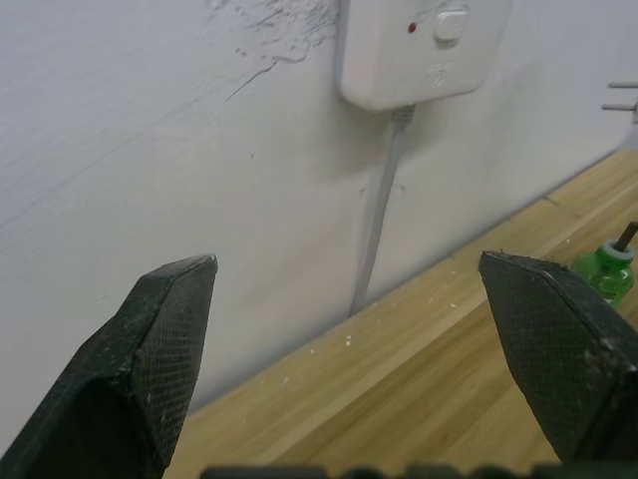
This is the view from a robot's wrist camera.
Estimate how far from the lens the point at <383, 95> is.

Around 7.2 inches.

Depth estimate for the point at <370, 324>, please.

Roughly 12.3 inches.

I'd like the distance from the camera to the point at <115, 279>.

The depth is 7.3 inches.

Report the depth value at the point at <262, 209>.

That's 8.5 inches.

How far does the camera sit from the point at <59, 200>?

It's about 6.0 inches away.

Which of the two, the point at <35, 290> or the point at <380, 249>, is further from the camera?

It would be the point at <380, 249>.

